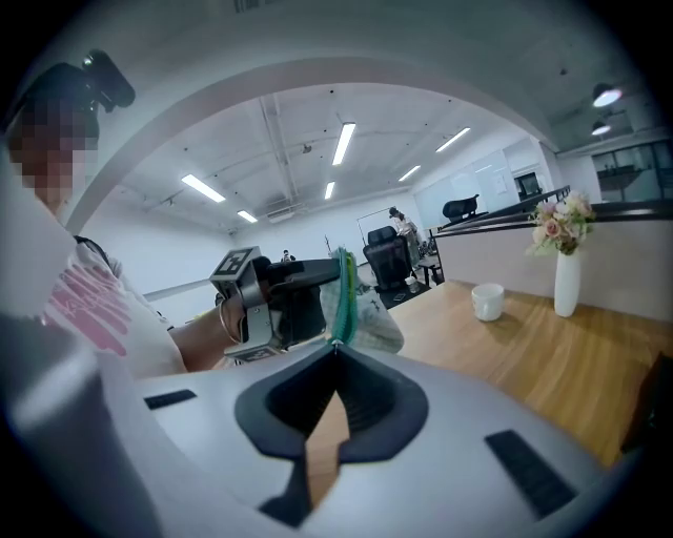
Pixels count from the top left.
camera-to-point at (213,158) distance	82.8 inches.
point-to-point distance the point at (364,211)–the teal zipper @ (345,289)	219.8 inches.
distance the point at (372,333) to the point at (287,343)	4.3 inches.
the point at (287,343) camera depth	7.5 inches.
deeper object, the point at (400,202) vs the teal zipper @ (345,289)	The point at (400,202).
